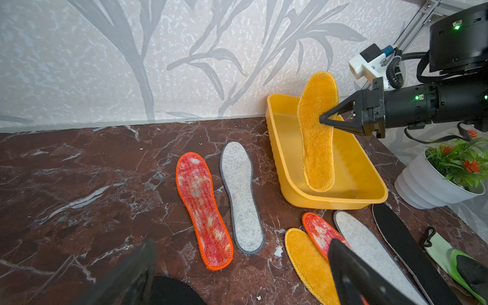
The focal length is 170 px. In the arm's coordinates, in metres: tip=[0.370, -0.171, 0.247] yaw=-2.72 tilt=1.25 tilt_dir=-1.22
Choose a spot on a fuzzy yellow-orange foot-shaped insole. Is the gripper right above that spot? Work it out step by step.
Fuzzy yellow-orange foot-shaped insole: pixel (319, 98)
Where the gripper would land: (209, 300)
Offset right in the image ≈ 0.171 m
Offset up in the image ≈ 0.289 m
Image right, in the arm's axes = (cos(yaw), sin(yaw)) = (cos(-2.72), sin(-2.72)) = (-0.912, -0.409)
Image up, in the arm's axes = (-sin(yaw), cos(yaw)) = (0.409, -0.912)
Move = offset right · image right + offset up · image up = 0.171 · (-0.912, -0.409) + 0.289 · (0.409, -0.912) = (-0.038, -0.334) m
New position = tip + move = (0.370, -0.171) + (-0.038, -0.334) = (0.332, -0.505) m
Distance to move = √((-0.038)² + (-0.334)²) = 0.336 m
Lined up (within 0.02 m)? 0.336 ≥ 0.02, so no
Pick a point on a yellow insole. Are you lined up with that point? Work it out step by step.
Yellow insole: pixel (310, 265)
Where the gripper would land: (209, 300)
Offset right in the image ≈ 0.177 m
Offset up in the image ≈ 0.049 m
Image right, in the arm's axes = (cos(yaw), sin(yaw)) = (cos(-2.72), sin(-2.72)) = (-0.912, -0.409)
Image up, in the arm's axes = (-sin(yaw), cos(yaw)) = (0.409, -0.912)
Move = offset right · image right + offset up · image up = 0.177 · (-0.912, -0.409) + 0.049 · (0.409, -0.912) = (-0.141, -0.117) m
New position = tip + move = (0.370, -0.171) + (-0.141, -0.117) = (0.229, -0.288) m
Distance to move = √((-0.141)² + (-0.117)²) = 0.183 m
Lined up (within 0.02 m)? 0.183 ≥ 0.02, so no
